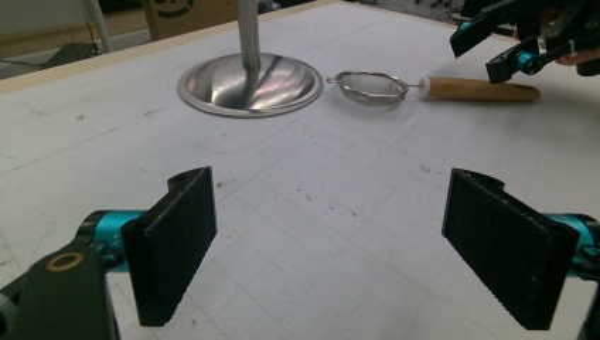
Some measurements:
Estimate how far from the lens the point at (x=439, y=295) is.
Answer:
15.1cm
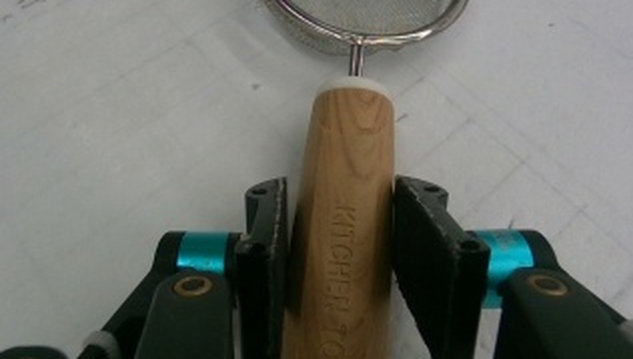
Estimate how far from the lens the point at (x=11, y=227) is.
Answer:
10.8cm
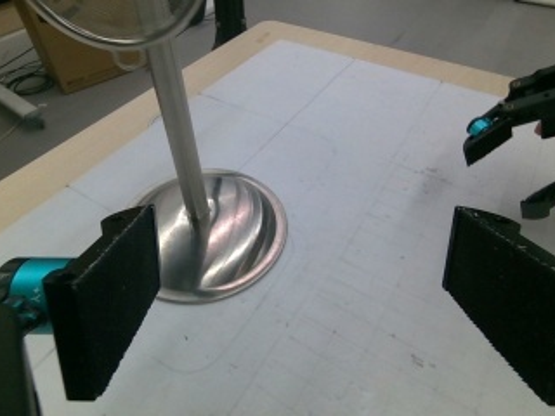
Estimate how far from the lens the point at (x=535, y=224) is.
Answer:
33.7cm
